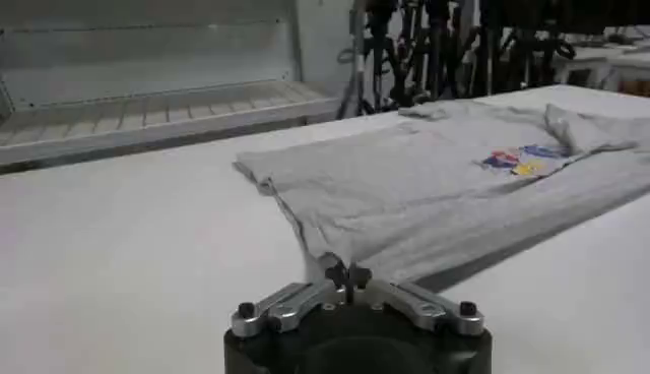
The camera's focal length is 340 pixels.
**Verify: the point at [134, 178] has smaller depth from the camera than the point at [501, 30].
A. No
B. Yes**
B

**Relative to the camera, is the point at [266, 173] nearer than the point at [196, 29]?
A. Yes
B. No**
A

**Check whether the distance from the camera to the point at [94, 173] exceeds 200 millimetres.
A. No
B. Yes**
B

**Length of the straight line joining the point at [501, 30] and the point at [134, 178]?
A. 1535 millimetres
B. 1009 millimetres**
A

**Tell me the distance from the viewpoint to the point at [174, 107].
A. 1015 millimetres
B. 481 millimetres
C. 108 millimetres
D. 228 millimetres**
A

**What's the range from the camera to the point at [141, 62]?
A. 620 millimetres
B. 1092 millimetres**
B

